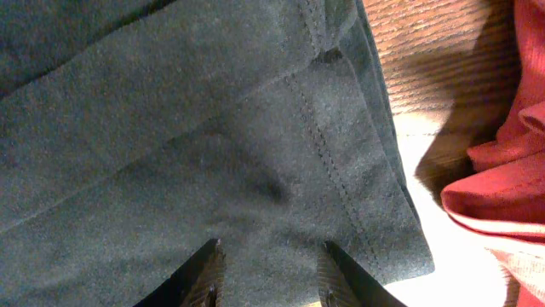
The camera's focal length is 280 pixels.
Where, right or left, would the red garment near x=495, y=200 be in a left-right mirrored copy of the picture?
left
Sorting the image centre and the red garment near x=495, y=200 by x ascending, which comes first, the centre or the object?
the centre
